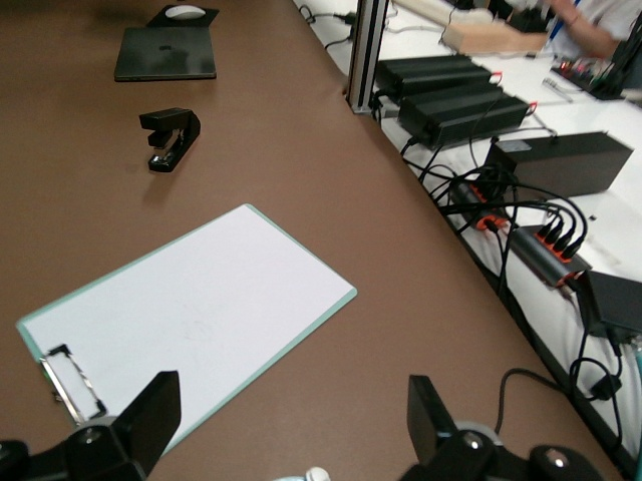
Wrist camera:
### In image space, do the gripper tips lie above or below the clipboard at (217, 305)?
below

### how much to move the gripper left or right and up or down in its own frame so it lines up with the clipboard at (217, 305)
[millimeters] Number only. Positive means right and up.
(-108, -45)

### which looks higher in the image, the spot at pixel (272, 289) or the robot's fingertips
the spot at pixel (272, 289)

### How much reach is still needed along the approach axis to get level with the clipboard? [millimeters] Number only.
279

